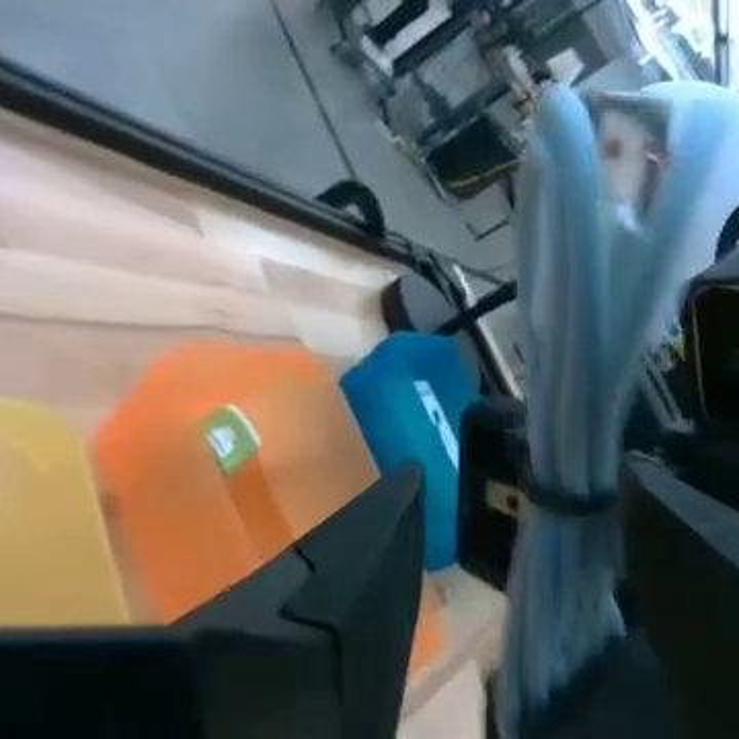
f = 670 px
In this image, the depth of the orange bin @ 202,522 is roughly thirty-one centimetres.
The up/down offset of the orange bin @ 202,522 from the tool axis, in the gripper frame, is twelve centimetres down.
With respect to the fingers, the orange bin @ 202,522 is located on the left.
